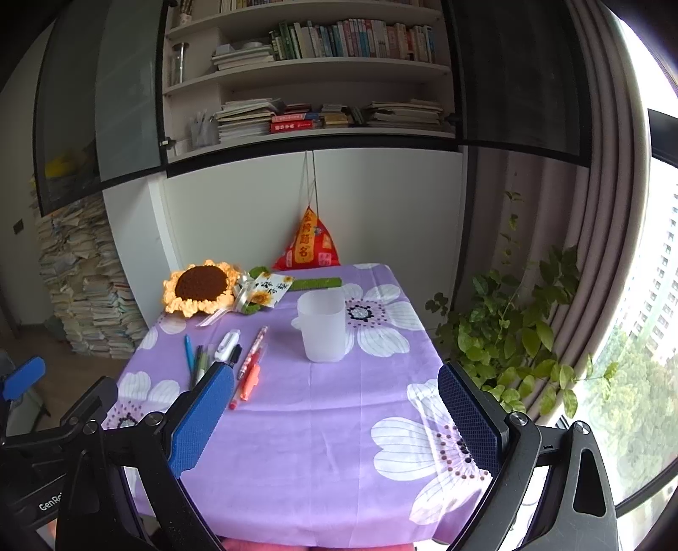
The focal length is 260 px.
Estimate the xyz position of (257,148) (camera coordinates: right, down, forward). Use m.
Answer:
(-0.247, -0.439, 0.704)

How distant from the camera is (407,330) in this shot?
45.6 cm

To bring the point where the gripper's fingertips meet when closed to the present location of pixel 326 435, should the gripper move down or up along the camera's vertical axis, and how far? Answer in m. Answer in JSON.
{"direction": "down", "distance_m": 0.145}

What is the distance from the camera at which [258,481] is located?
0.231 metres

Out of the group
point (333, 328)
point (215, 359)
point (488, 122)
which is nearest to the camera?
point (333, 328)

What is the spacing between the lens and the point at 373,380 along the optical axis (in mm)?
363

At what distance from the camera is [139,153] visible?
55.4 cm

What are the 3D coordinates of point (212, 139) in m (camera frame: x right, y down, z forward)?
(-0.415, -0.501, 0.692)

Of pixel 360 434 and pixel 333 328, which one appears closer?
pixel 360 434

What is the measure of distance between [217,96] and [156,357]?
82.8cm

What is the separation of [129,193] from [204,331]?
1.976ft

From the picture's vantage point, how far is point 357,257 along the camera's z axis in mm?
910

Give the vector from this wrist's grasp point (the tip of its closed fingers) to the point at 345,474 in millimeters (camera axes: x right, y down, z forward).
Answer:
(8, 171, 112)

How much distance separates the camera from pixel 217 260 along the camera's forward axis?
85.6cm

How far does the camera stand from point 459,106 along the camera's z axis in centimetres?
66.0

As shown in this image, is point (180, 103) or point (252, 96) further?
point (252, 96)

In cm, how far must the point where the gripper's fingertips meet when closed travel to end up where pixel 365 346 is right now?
31.1

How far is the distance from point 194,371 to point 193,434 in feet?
1.220

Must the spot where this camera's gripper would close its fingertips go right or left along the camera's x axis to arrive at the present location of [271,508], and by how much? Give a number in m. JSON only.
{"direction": "left", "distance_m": 0.072}

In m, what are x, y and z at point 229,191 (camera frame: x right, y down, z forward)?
(-0.345, -0.313, 0.744)

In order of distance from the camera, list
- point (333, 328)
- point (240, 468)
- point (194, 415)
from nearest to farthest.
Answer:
point (194, 415) < point (240, 468) < point (333, 328)

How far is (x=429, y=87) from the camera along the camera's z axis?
0.785 meters

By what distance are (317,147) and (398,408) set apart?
0.739 metres

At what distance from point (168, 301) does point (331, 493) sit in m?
0.502

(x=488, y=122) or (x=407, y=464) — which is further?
(x=488, y=122)

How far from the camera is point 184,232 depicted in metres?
0.787

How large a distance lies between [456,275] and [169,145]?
120.9 centimetres
